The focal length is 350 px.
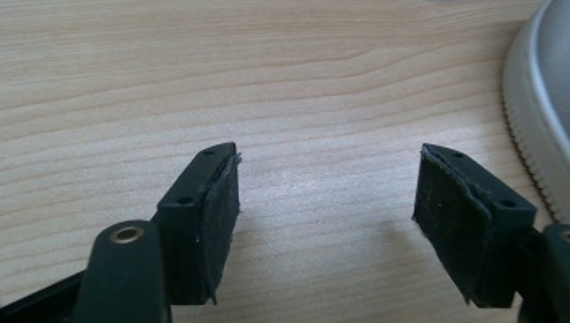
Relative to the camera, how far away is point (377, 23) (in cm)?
16.1

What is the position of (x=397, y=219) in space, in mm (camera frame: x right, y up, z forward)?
(37, -19, 117)

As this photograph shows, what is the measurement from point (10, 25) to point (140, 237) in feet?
0.519

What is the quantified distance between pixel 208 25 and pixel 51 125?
7.7 centimetres

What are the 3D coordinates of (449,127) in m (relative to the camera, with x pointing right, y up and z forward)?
(0.063, 0.013, 0.134)

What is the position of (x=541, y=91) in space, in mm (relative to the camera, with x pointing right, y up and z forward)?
(87, 24, 116)

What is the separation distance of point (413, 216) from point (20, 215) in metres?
0.130

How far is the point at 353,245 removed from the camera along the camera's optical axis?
113mm

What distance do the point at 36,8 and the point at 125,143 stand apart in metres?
0.095

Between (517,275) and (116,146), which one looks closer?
(517,275)

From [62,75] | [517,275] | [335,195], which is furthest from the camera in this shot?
[62,75]

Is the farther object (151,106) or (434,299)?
(151,106)

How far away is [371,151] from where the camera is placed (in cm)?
12.9

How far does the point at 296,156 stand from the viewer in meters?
0.128

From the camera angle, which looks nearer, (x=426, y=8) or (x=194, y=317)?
(x=194, y=317)

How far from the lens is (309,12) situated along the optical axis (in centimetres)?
16.4

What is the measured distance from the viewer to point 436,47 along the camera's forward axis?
15.3 cm

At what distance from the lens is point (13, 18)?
16.4 cm

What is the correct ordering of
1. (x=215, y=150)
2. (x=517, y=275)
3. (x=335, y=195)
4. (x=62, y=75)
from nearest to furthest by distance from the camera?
(x=517, y=275)
(x=215, y=150)
(x=335, y=195)
(x=62, y=75)

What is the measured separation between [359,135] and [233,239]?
0.059 m

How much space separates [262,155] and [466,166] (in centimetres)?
6.9

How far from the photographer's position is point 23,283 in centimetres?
10.8

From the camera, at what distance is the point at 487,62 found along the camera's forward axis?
14.9cm
